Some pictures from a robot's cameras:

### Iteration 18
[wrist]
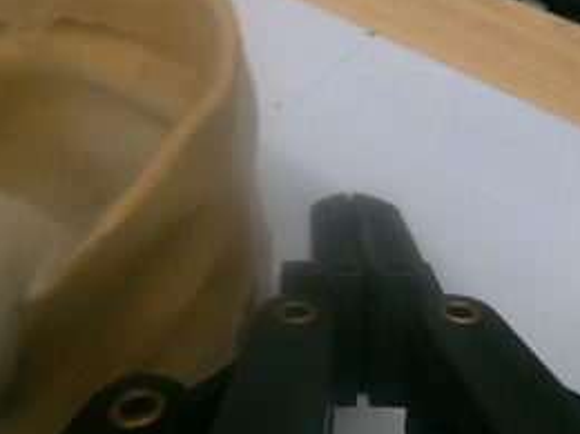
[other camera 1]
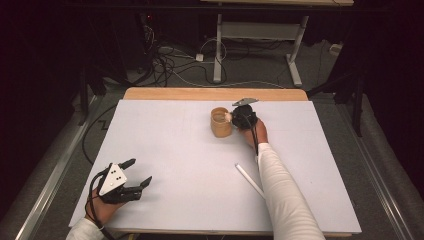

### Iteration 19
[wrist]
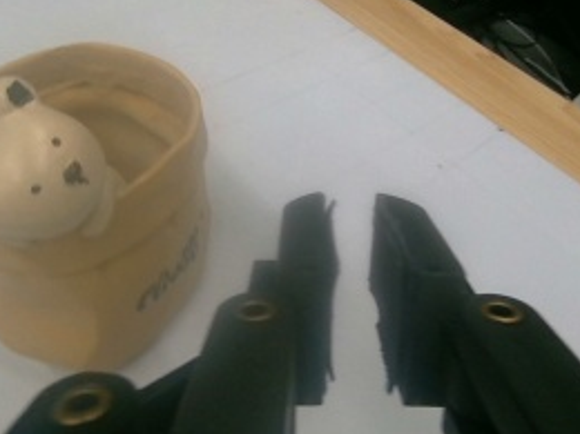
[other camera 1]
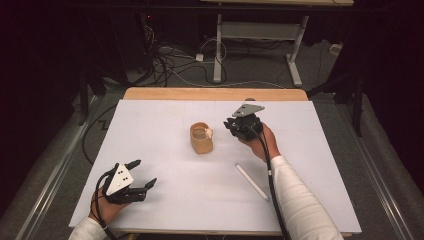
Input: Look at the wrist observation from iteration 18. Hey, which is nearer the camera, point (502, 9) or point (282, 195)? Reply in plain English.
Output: From the camera's viewpoint, the closer of point (502, 9) and point (282, 195) is point (282, 195).
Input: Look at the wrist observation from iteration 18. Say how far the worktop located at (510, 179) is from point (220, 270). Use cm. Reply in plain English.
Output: The distance of the worktop located at (510, 179) from point (220, 270) is about 9.8 cm.
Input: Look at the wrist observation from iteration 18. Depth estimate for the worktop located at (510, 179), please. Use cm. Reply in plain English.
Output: The worktop located at (510, 179) appears at a camera distance of 14.9 cm.
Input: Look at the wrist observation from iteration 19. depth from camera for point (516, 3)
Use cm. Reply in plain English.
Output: The depth at point (516, 3) is 164.5 cm.
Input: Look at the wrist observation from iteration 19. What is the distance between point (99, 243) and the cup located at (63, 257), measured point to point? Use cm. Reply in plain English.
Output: The direct distance between point (99, 243) and the cup located at (63, 257) works out to 0.9 cm.
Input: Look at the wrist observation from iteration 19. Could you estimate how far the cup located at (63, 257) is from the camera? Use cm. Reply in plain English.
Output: The distance between the lens and the cup located at (63, 257) is 12.1 cm.
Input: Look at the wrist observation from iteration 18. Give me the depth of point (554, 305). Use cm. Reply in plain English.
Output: The distance between the camera and point (554, 305) comes out to 12.4 cm.
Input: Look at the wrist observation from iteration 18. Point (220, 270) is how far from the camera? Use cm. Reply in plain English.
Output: The depth of point (220, 270) is 10.6 cm.
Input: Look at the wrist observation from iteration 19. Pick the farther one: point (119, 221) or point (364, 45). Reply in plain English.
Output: Looking at point (119, 221) and point (364, 45), the one further back is point (364, 45).
